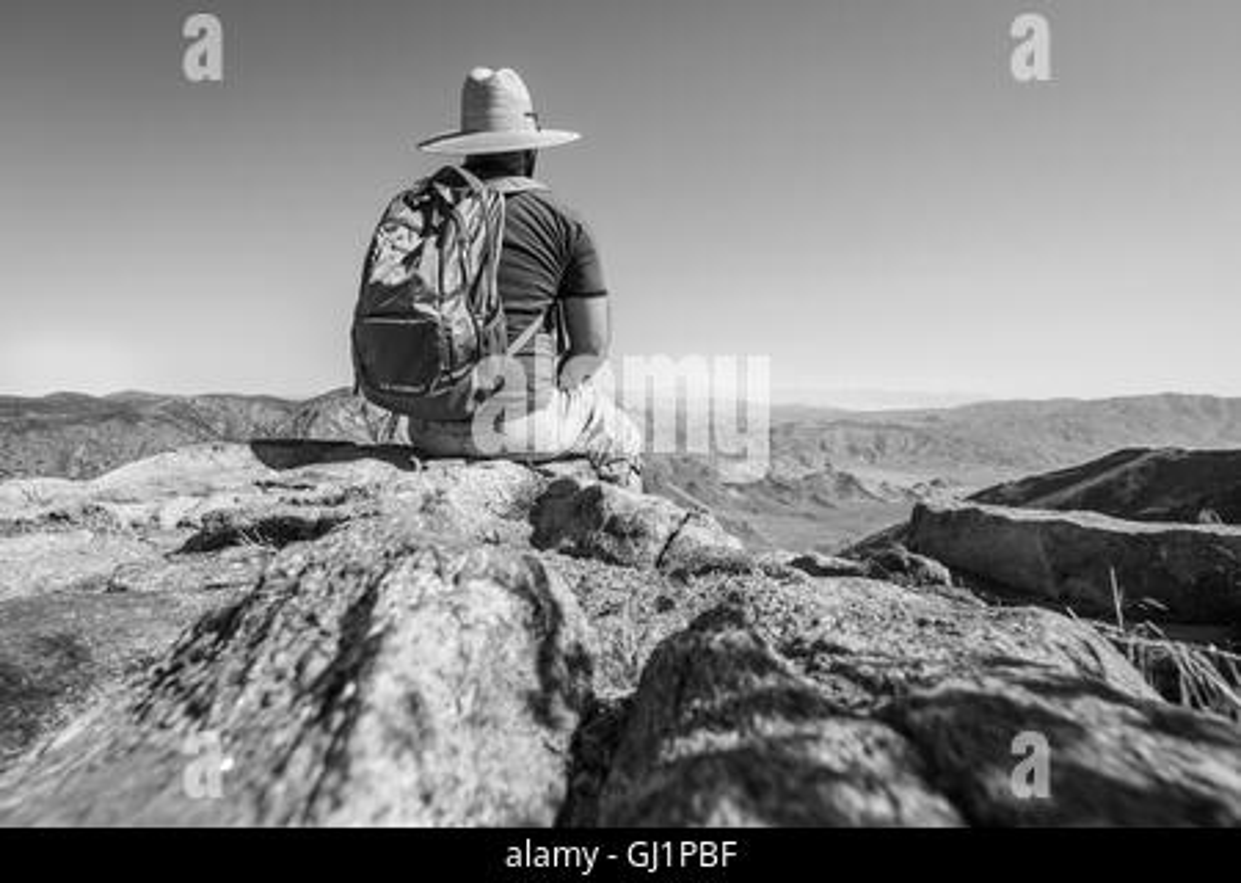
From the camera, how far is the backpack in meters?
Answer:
1.88 m
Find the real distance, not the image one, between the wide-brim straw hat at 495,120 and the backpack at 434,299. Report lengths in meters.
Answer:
0.50 m
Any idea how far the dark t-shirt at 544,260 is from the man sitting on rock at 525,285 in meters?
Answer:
0.08 m
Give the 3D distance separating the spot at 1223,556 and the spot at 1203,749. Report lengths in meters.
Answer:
1.13 m
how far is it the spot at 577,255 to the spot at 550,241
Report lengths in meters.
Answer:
0.08 m
